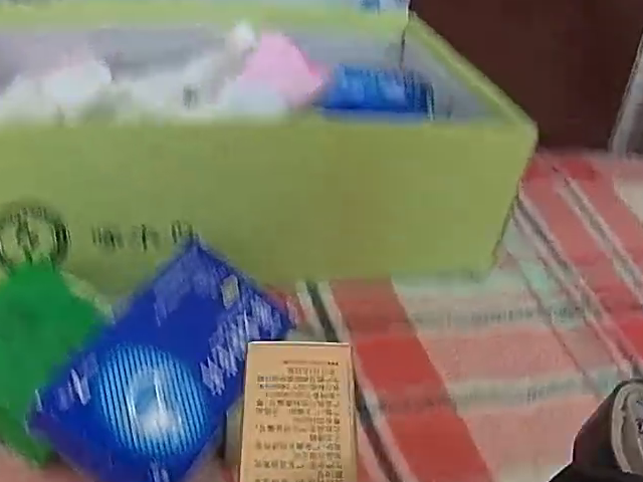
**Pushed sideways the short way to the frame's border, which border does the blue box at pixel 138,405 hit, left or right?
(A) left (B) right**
(A)

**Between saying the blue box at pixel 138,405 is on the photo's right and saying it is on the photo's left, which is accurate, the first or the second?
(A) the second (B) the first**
(A)

